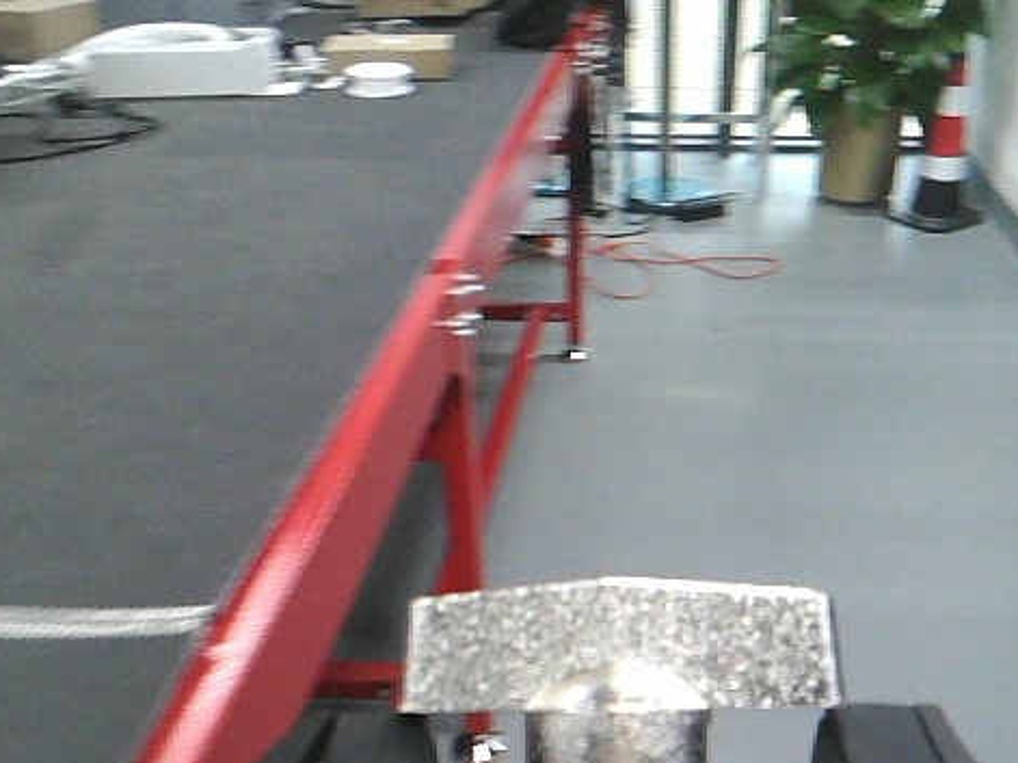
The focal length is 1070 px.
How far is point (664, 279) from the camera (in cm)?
303.2
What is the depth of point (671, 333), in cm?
273.7
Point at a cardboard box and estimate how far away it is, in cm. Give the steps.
Position in the image: (426, 52)
Edge pixels: (325, 54), (452, 57)
Size in pixels = sqrt((452 - 325)**2 + (57 - 54)**2) = 127 px
True size ~ 22.6 cm
Depth = focal length * true size / size in pixels = 1070 * 22.6 / 127 = 190.4 cm
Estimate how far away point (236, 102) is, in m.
1.862
